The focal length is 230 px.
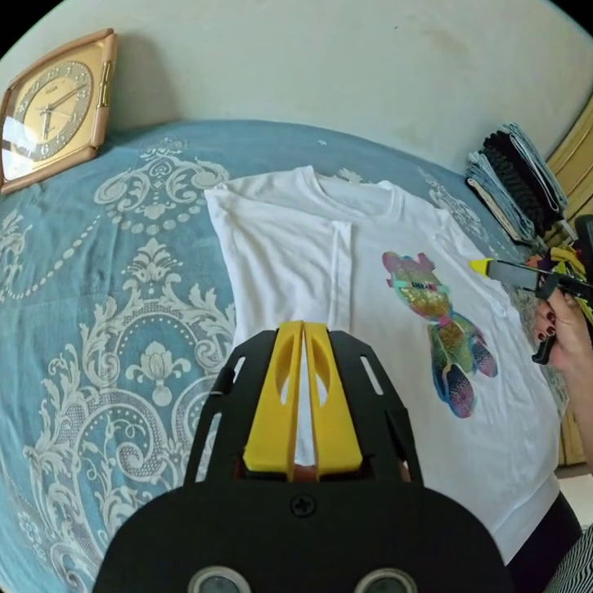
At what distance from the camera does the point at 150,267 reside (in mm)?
233

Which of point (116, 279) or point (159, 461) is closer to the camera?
point (159, 461)

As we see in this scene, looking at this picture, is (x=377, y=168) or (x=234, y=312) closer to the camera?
(x=234, y=312)

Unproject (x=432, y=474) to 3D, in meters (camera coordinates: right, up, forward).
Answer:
(0.143, -0.179, 0.164)

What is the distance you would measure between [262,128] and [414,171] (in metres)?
0.46

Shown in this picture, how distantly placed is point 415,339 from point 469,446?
0.15 m

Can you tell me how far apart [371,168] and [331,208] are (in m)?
0.27

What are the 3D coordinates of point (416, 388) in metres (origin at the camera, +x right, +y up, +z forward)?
(0.133, -0.097, 0.217)

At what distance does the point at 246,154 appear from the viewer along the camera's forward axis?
1.344ft

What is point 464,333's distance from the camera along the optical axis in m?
0.28

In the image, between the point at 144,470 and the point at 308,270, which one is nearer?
the point at 144,470

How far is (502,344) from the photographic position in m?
0.29

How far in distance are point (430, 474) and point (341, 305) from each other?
21.3 cm

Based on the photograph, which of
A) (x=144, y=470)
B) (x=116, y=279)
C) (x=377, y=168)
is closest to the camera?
(x=144, y=470)

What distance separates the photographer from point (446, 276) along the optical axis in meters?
0.34

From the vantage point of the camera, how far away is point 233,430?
0.207ft

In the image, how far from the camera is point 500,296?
365 millimetres

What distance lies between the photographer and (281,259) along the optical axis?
27.2 centimetres

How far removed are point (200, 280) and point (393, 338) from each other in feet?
0.74

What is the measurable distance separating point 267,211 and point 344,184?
18.4 centimetres

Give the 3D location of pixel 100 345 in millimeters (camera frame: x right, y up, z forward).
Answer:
(-193, -40, 173)

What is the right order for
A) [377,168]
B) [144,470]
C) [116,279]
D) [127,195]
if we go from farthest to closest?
1. [377,168]
2. [127,195]
3. [116,279]
4. [144,470]

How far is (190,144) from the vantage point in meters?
0.40
